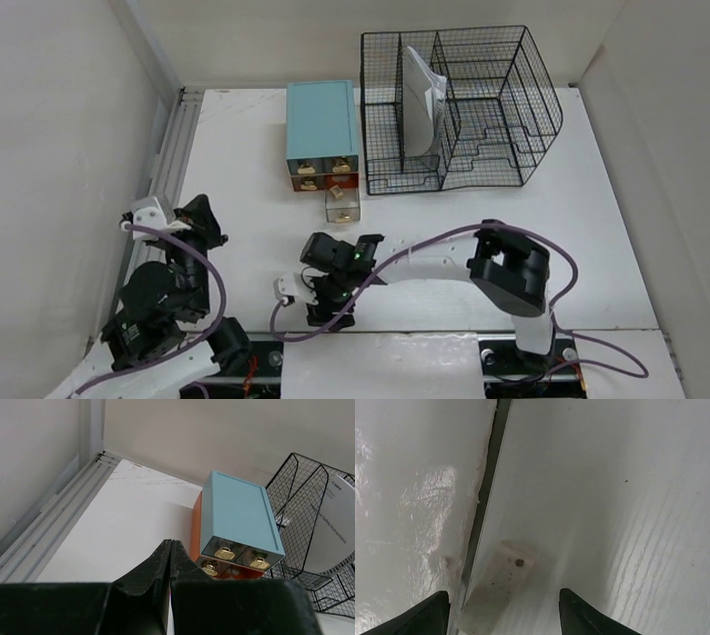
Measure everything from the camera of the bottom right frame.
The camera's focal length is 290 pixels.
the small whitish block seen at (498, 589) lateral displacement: 0.3 centimeters to the left
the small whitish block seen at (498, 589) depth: 14.9 centimeters
